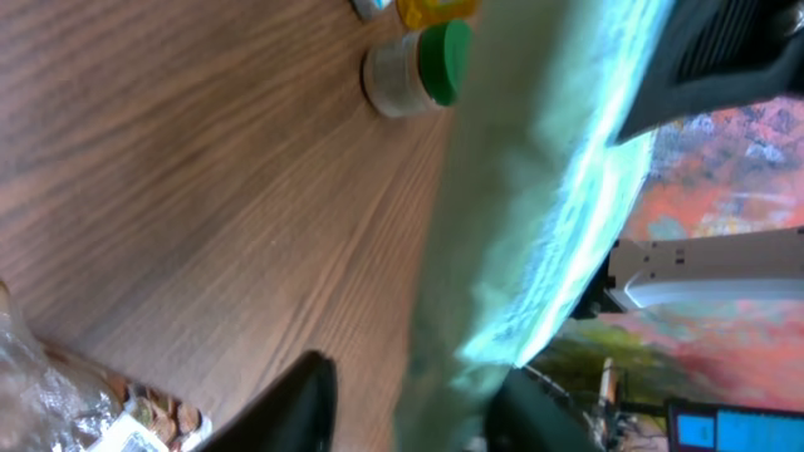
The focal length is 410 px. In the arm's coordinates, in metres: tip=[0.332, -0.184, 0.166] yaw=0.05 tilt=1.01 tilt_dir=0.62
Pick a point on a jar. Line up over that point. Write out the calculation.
Jar: pixel (415, 67)
Going straight down, the gripper lands at: (112, 294)
Offset right in the picture ≈ 0.186 m
Offset up in the picture ≈ 0.164 m
Picture right, in the arm's axes = (cos(yaw), sin(yaw)) = (cos(0.05), sin(0.05)) = (0.999, 0.050)
Picture up, in the arm's axes = (-sin(yaw), cos(yaw)) = (-0.050, 0.999)
Move = offset right × picture right + offset up × picture up = 0.186 × (0.999, 0.050) + 0.164 × (-0.050, 0.999) = (0.178, 0.173) m
Target = tip + move = (0.332, -0.184) + (0.178, 0.173) = (0.510, -0.011) m
Length of the move = √(0.178² + 0.173²) = 0.248 m
Lined up already (within 0.02 m)? 0.248 ≥ 0.02, so no
